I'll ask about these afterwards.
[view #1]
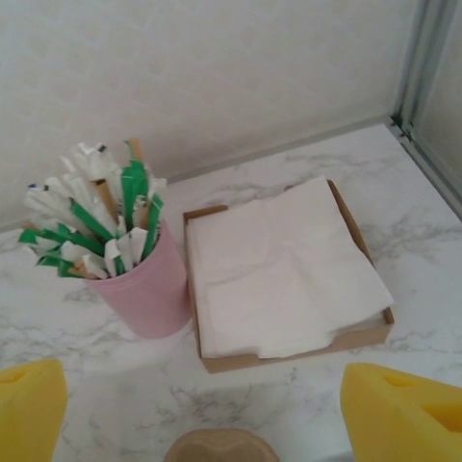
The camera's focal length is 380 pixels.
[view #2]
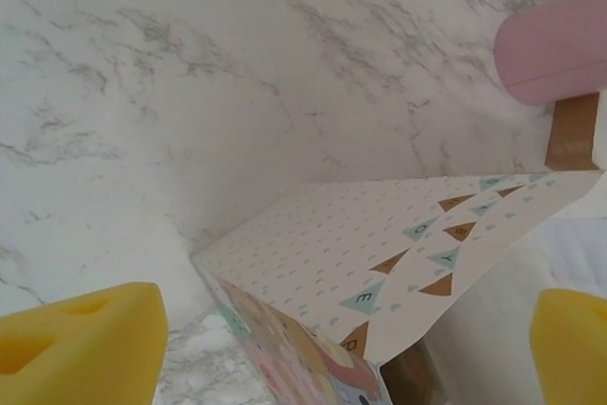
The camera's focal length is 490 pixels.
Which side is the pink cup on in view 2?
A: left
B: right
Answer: B: right
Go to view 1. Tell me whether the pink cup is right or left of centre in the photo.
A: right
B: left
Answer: B: left
